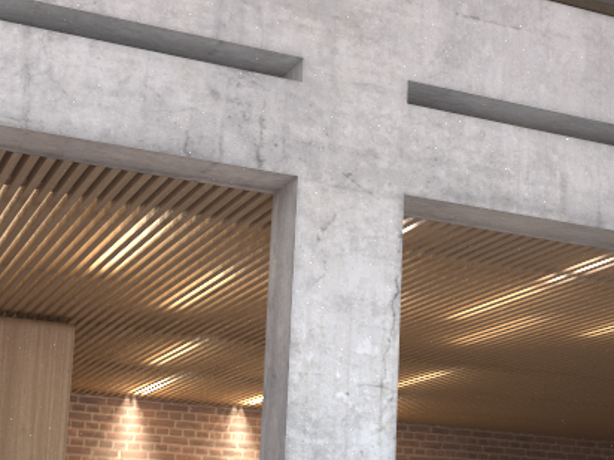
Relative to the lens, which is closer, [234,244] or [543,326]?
[234,244]

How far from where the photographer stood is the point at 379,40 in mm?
6241

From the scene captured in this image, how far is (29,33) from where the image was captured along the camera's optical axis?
5628mm

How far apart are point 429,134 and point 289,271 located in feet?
3.24

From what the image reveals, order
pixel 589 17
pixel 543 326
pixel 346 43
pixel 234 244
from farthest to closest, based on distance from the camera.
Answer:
pixel 543 326 → pixel 234 244 → pixel 589 17 → pixel 346 43

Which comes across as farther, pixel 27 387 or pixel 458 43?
pixel 27 387

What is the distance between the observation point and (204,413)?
44.9 feet

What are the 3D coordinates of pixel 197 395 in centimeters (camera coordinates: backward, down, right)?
(-1305, 165, -109)

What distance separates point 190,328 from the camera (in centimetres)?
960

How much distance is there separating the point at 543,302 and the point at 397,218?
2.50m

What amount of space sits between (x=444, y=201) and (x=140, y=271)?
2.52 metres

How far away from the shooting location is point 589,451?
15.3 m

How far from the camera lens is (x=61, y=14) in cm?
579

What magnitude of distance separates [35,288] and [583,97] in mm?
3804

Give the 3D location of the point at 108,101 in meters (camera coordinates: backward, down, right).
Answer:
(-5.69, -0.53, -0.83)

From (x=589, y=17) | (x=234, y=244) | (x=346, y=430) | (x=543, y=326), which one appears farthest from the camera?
(x=543, y=326)

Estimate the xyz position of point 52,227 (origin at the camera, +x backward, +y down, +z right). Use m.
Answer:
(-7.02, 0.00, -1.32)

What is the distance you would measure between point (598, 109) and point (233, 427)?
7965mm

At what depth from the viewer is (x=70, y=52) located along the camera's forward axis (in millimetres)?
5675

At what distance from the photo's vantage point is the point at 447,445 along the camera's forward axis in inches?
577

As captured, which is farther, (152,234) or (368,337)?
(152,234)

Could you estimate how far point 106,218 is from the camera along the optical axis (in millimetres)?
6796

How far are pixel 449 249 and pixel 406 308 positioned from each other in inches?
65.4
